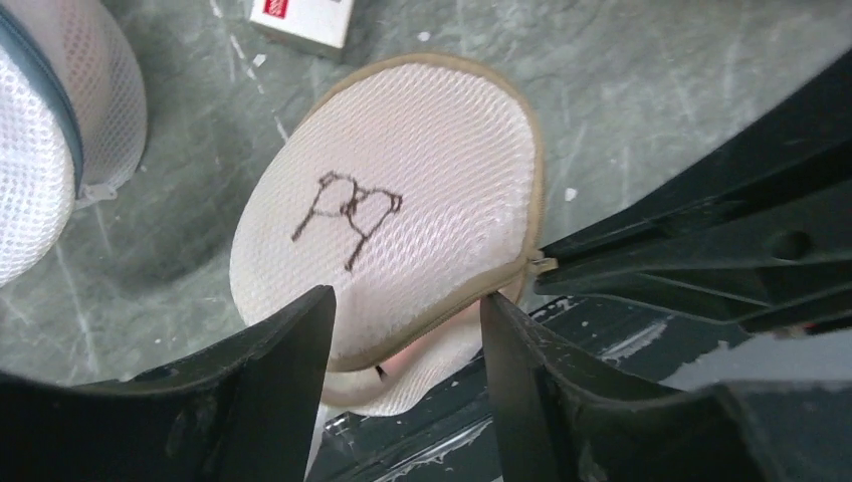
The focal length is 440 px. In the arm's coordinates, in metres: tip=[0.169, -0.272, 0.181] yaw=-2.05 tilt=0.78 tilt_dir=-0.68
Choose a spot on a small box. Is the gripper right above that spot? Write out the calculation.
Small box: pixel (305, 24)
Where the gripper would land: (399, 281)
Gap right in the image: about -0.042 m
Gap up in the image: about 0.133 m
Image right, in the arm's axes = (cos(yaw), sin(yaw)) = (cos(-2.05), sin(-2.05)) = (-0.461, -0.887)
Image up, in the arm's axes = (-sin(yaw), cos(yaw)) = (0.887, -0.461)
Move = gap right * image right + gap up * image up = -0.042 * (-0.461, -0.887) + 0.133 * (0.887, -0.461) = (0.137, -0.024) m
Goal = tip + move = (0.169, -0.272) + (0.137, -0.024) = (0.306, -0.296) m
Length of the move = sqrt(0.137^2 + (-0.024)^2) = 0.139 m
Lined up (within 0.02 m)? 0.139 >= 0.02, so no
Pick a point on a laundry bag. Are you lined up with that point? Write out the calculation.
Laundry bag: pixel (45, 70)
Where the gripper would land: (399, 281)
Gap right in the image: about -0.131 m
Gap up in the image: about 0.080 m
Image right, in the arm's axes = (cos(yaw), sin(yaw)) = (cos(-2.05), sin(-2.05)) = (-0.461, -0.887)
Image up, in the arm's axes = (-sin(yaw), cos(yaw)) = (0.887, -0.461)
Move = gap right * image right + gap up * image up = -0.131 * (-0.461, -0.887) + 0.080 * (0.887, -0.461) = (0.131, 0.079) m
Goal = tip + move = (0.169, -0.272) + (0.131, 0.079) = (0.300, -0.193) m
Length of the move = sqrt(0.131^2 + 0.079^2) = 0.153 m
Lined up (within 0.02 m)? 0.153 >= 0.02, so no
